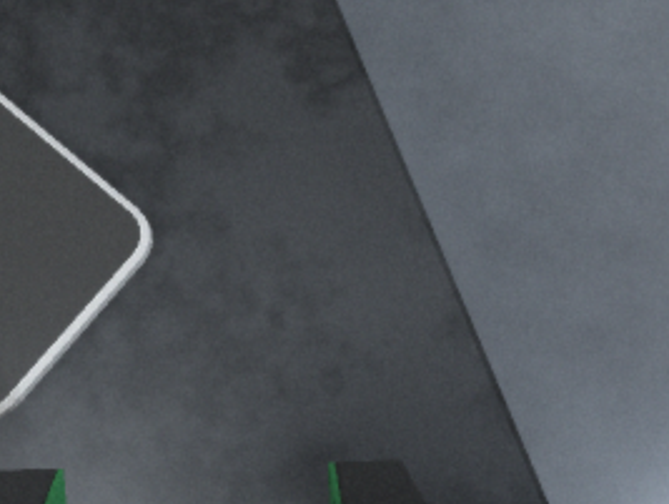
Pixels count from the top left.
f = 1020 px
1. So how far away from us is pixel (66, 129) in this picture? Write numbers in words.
twenty-nine centimetres
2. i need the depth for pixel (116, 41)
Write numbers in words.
thirty centimetres
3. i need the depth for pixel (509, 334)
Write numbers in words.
ninety-five centimetres
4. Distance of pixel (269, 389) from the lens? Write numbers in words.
twenty-eight centimetres
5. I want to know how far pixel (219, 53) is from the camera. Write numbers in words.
thirty centimetres
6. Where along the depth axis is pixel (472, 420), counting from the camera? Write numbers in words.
twenty-seven centimetres
